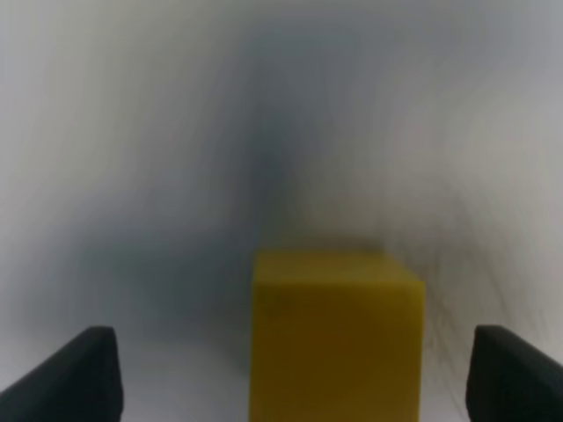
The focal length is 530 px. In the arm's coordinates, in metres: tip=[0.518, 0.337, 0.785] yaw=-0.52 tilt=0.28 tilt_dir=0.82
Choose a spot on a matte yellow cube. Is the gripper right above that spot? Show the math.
Matte yellow cube: pixel (339, 316)
Where the gripper would land: (300, 344)
Error right in the picture ≈ 0.009 m
Error up in the picture ≈ 0.006 m
Picture right, in the arm's axes = (cos(yaw), sin(yaw)) = (cos(-0.52), sin(-0.52)) = (0.868, -0.497)
Picture up, in the arm's axes = (-sin(yaw), cos(yaw)) = (0.497, 0.868)
Move = error right × picture right + error up × picture up = 0.009 × (0.868, -0.497) + 0.006 × (0.497, 0.868) = (0.011, 0.001) m
Goal = tip + move = (0.518, 0.337) + (0.011, 0.001) = (0.529, 0.338) m
Distance to move = √(0.011² + 0.001²) = 0.011 m
Lined up (within 0.02 m)? 0.011 < 0.02, so yes
